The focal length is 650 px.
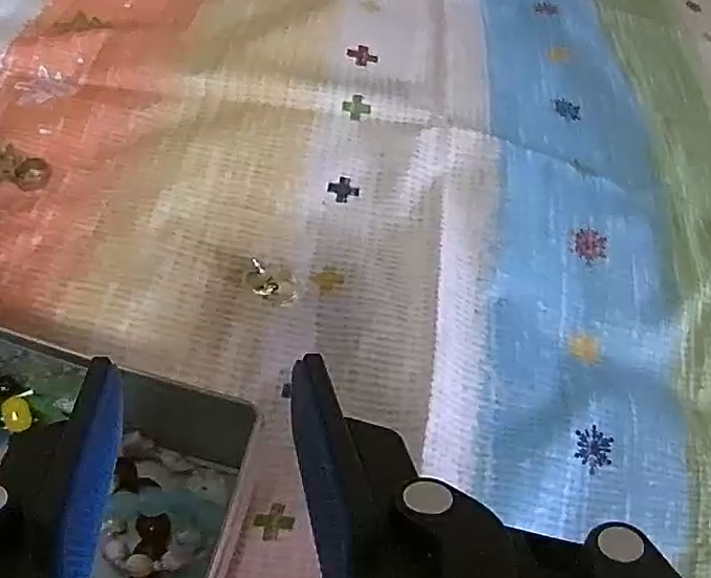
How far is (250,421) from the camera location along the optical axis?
202mm

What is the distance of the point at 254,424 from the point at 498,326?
0.153 metres

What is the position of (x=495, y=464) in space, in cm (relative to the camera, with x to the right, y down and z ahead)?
(6.2, 7.4, 26.5)

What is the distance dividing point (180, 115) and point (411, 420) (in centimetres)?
21.0

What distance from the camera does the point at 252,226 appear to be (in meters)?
0.315

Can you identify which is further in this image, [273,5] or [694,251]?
[273,5]

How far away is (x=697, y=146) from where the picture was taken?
1.360 ft

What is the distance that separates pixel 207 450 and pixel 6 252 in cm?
14.7

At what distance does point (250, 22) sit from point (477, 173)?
0.606ft

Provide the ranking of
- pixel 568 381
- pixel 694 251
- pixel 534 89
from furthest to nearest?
pixel 534 89 → pixel 694 251 → pixel 568 381

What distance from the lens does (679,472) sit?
27.9cm

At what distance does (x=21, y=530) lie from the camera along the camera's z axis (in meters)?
0.070

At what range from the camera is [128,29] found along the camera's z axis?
38.1 centimetres

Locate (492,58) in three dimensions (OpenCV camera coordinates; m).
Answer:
(0.099, -0.154, 0.417)

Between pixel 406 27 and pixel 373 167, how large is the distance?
5.43 inches

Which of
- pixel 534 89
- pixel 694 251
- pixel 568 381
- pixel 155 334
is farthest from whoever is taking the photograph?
pixel 534 89

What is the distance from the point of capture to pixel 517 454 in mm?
270

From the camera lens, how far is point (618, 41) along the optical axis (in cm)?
47.0

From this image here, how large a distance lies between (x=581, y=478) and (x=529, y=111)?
231mm

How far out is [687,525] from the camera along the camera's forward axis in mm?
265

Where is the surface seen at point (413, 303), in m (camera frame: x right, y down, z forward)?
(0.027, 0.007, 0.301)

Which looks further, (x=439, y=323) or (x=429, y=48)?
(x=429, y=48)
